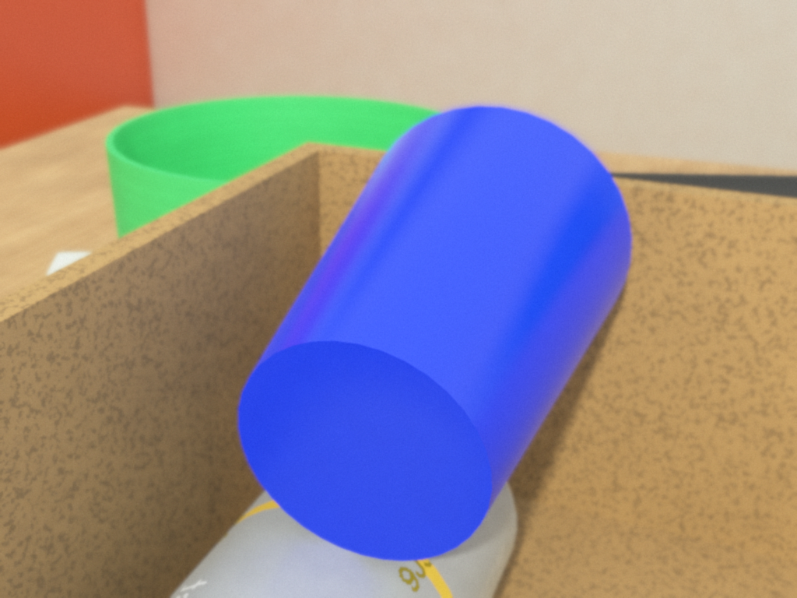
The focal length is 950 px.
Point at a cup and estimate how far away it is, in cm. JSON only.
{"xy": [437, 332], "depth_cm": 18.4}
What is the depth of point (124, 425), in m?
0.234
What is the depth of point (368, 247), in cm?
20.7
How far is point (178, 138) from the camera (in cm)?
48.9
